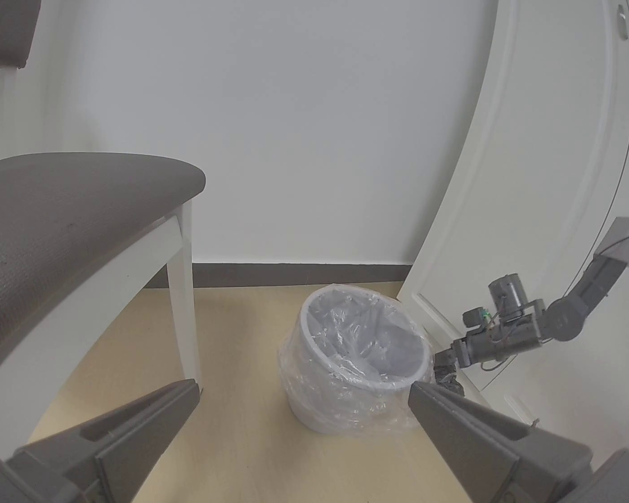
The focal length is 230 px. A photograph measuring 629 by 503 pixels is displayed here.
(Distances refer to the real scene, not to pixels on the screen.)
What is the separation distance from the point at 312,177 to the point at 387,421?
620 mm

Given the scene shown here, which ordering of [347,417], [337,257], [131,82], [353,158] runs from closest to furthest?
1. [347,417]
2. [131,82]
3. [353,158]
4. [337,257]

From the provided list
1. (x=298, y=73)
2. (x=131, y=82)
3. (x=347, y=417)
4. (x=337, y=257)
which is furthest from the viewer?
(x=337, y=257)

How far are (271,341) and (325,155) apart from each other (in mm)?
543

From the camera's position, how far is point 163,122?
1.473 feet

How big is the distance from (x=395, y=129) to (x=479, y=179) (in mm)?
311

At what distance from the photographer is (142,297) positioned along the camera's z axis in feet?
1.917

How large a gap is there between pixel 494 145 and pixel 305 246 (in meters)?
0.627

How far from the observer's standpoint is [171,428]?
63mm

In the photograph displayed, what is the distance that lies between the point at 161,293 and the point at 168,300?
0.146 feet

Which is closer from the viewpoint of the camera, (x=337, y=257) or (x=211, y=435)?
(x=211, y=435)

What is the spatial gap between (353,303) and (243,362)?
0.303m

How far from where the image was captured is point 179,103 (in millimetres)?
443

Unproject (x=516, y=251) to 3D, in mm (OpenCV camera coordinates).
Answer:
(462, -8, 436)

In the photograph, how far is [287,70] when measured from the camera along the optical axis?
0.499m

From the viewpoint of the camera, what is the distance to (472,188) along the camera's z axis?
540 mm

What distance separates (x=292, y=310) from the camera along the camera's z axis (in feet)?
2.364

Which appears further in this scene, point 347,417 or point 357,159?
point 357,159

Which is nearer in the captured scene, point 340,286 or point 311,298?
point 311,298

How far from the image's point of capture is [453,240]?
59.2 cm

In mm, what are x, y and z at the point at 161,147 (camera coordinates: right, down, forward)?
(-366, -259, 473)

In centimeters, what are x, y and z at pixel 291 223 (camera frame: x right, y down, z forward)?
(-7.2, -8.8, 72.0)

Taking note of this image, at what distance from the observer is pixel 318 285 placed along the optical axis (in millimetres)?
878
